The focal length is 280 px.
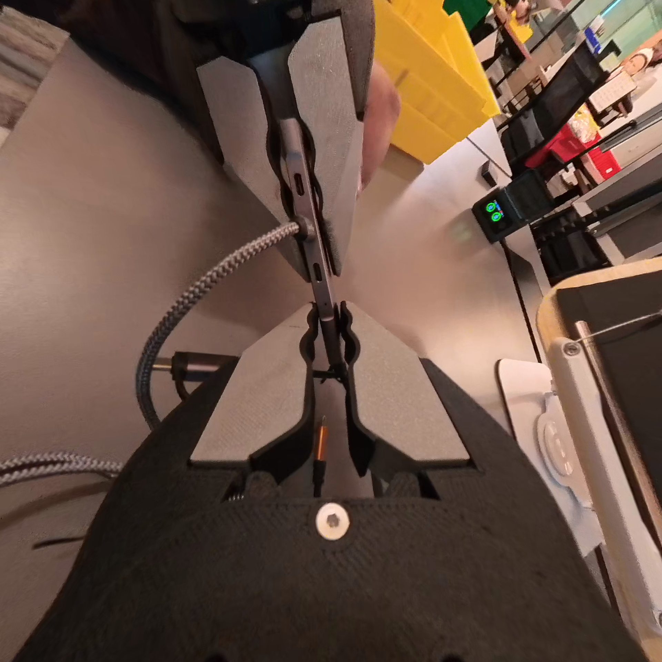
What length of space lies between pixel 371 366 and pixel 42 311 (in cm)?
15.6

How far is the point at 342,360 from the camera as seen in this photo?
138 millimetres

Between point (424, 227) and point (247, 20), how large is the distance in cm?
29.5

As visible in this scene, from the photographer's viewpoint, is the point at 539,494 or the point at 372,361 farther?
the point at 372,361

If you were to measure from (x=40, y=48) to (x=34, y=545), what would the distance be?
153.4cm

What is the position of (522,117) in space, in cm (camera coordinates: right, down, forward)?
(148.5, -165.9, 215.7)

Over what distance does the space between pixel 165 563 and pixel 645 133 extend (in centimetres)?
832.1

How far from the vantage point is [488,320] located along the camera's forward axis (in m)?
0.382

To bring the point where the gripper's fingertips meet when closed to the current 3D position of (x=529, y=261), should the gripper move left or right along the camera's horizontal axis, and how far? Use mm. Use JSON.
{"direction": "right", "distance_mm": 402}

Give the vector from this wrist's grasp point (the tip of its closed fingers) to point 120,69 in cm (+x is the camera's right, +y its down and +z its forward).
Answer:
(-14.7, -16.9, 4.2)

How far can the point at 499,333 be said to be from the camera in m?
0.387

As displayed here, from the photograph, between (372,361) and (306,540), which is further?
(372,361)

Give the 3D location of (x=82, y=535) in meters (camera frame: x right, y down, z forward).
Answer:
(-0.103, 0.085, 0.116)

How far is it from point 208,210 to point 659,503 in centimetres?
40.1

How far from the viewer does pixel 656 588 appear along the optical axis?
191 mm

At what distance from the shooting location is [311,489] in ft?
0.571

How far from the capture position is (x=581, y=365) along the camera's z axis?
0.790 ft

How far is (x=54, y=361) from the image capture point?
5.05 inches

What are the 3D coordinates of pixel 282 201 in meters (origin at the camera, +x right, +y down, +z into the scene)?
(-0.021, -0.057, 0.123)

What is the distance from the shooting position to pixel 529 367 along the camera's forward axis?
0.393 metres

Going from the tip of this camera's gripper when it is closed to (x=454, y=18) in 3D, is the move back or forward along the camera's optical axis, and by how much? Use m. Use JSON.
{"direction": "forward", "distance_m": 0.260}

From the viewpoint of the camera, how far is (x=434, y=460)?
64 millimetres

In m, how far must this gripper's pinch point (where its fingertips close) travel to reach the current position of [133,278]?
0.112

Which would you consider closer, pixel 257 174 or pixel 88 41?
pixel 257 174

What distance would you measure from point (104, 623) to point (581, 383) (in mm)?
315

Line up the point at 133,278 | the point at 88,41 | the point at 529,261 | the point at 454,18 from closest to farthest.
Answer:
the point at 133,278
the point at 88,41
the point at 454,18
the point at 529,261

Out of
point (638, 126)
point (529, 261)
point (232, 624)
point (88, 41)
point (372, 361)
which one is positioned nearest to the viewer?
point (232, 624)
